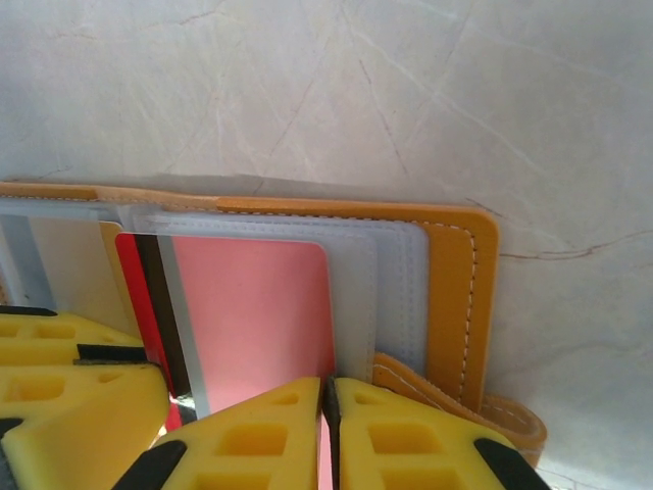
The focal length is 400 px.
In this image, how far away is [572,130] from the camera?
63 millimetres

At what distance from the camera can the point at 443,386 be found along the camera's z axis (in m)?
0.08

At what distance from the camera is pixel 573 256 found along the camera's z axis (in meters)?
0.07

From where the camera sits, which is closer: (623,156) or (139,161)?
(623,156)

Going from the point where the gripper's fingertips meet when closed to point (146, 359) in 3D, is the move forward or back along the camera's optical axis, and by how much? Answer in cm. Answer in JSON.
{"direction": "forward", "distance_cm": 1.8}

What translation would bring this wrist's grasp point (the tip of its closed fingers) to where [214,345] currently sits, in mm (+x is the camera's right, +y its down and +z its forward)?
(-28, -11, 5)

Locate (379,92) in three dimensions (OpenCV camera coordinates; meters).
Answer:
(0.010, -0.028, 0.072)

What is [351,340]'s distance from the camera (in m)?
0.09

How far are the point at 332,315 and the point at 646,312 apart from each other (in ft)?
0.18

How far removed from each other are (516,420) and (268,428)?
0.05 m

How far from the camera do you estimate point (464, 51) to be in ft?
0.21

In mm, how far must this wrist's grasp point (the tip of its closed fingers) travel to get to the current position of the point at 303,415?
23

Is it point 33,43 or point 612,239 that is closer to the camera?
point 612,239

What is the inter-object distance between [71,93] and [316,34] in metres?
0.07

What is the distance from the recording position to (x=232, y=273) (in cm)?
8.9

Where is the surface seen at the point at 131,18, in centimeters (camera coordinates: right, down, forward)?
(-4.2, -5.0, 8.8)

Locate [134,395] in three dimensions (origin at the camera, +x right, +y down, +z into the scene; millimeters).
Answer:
(-45, 36, 96)

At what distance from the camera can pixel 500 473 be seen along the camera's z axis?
0.05 meters

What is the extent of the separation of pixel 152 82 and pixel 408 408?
8.9 cm

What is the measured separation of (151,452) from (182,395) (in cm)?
5.0

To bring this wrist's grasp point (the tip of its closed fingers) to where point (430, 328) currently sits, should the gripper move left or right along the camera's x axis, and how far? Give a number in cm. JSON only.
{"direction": "right", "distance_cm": 2.0}

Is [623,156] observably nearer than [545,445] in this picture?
Yes

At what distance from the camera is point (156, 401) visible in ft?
0.34

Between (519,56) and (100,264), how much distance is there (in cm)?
11.1

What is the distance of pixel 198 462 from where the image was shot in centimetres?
5.8
